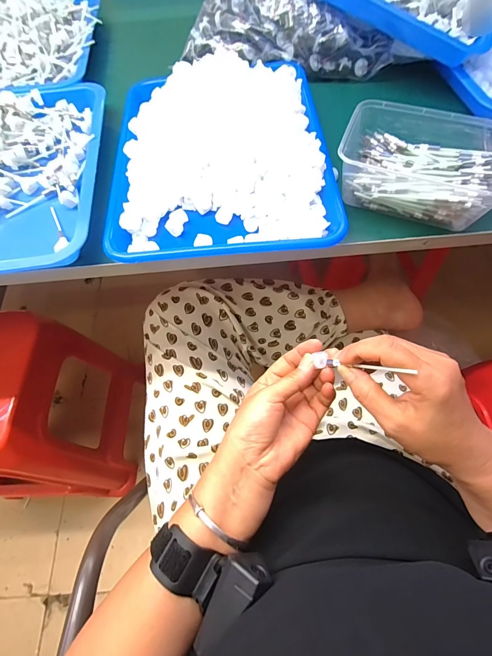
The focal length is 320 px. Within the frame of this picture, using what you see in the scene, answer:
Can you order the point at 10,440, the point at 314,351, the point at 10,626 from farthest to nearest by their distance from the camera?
the point at 10,626, the point at 10,440, the point at 314,351

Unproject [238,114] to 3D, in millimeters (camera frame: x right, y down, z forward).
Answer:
(-10, -278, 411)

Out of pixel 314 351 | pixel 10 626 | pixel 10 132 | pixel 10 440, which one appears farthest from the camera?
pixel 10 626

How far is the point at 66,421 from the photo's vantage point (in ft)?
2.238

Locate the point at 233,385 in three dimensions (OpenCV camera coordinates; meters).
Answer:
(-0.019, 0.086, 0.477)

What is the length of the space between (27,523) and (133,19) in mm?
1278

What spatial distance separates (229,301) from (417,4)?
470mm

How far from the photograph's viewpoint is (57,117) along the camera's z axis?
44.3 cm

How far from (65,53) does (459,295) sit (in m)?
1.183

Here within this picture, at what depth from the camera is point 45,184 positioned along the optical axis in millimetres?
385

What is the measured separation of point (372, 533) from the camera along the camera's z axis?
26.7cm

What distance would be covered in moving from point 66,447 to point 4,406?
17.6cm

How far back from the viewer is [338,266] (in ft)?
2.861

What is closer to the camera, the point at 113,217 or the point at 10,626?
the point at 113,217

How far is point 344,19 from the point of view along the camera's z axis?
45.4 centimetres

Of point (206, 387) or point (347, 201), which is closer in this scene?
point (347, 201)

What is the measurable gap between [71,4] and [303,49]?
0.426 metres

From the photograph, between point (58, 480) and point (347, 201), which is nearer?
point (347, 201)

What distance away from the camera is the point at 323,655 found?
18.6cm

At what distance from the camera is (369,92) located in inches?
19.64

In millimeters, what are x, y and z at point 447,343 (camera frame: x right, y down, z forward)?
(630, 47, 993)

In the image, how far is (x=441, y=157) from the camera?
0.351 meters

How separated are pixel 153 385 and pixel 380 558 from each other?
1.141 feet
